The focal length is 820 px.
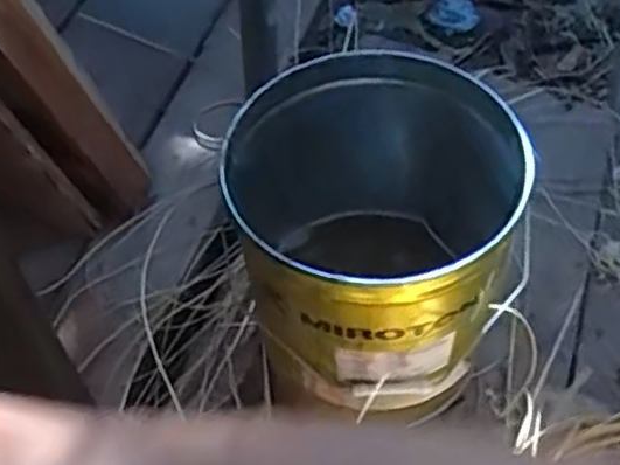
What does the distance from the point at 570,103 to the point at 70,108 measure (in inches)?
30.02

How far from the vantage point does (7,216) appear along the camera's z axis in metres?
1.02

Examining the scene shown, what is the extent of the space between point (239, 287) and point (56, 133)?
31.8cm

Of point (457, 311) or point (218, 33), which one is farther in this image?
point (218, 33)

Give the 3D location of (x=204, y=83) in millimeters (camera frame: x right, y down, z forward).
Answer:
(-167, -236, 1301)

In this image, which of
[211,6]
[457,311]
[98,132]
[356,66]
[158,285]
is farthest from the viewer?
[211,6]

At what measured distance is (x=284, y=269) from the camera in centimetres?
73.9

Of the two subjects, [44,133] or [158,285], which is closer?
[44,133]

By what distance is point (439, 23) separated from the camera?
1.71m

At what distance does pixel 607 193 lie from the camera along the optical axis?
3.878ft

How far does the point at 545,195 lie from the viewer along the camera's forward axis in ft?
3.82

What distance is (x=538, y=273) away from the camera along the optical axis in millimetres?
1111

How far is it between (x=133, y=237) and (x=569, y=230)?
0.61 metres

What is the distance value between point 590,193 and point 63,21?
0.92m

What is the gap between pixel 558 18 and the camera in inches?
66.11

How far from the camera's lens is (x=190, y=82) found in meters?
1.33

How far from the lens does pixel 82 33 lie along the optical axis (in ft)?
4.66

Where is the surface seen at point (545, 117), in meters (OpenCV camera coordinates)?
(0.353, -0.172, 1.240)

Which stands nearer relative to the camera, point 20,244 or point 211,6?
point 20,244

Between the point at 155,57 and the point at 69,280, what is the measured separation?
0.47 metres

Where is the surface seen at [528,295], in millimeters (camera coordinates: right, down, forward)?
(288, 82, 1092)

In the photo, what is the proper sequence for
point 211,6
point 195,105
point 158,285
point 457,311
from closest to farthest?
point 457,311 → point 158,285 → point 195,105 → point 211,6

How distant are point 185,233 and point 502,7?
933 millimetres
